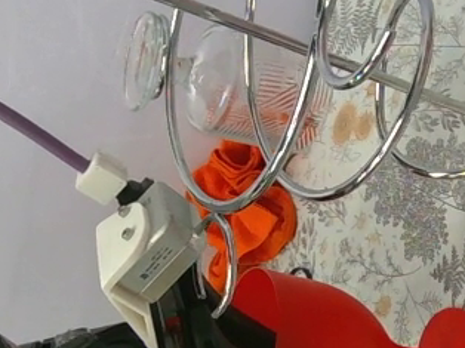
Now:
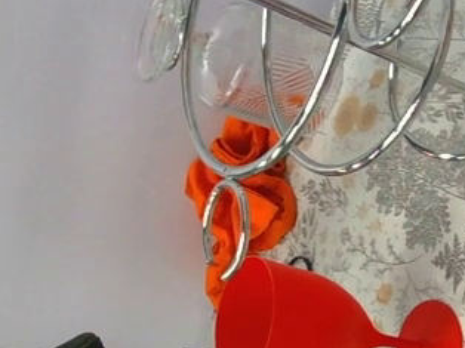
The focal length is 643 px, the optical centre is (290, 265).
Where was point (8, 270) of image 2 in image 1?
[9, 285]
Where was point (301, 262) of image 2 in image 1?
[301, 273]
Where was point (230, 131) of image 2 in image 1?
[227, 144]
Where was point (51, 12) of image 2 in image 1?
[45, 27]
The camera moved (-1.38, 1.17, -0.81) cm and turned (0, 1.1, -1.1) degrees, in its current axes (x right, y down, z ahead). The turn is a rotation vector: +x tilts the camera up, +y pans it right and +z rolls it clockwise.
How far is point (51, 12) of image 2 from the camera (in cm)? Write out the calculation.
Match in image 1: (45, 27)
Lens distortion: small
Without the rotation = (45, 27) rotated by (0, -1.1, 1.1) degrees = (35, 20)
Disparity in x = 35 - 51 = -16 px
Pixels from centre = 35 - 290 = -255 px
Depth = (focal length · move right - pixels from centre · move ahead) / disparity = (643 · (-1.38) - (-255) · (-0.81)) / (-16) = (-887.34 - 206.55) / (-16) = -1093.89 / (-16) = 68.4 cm
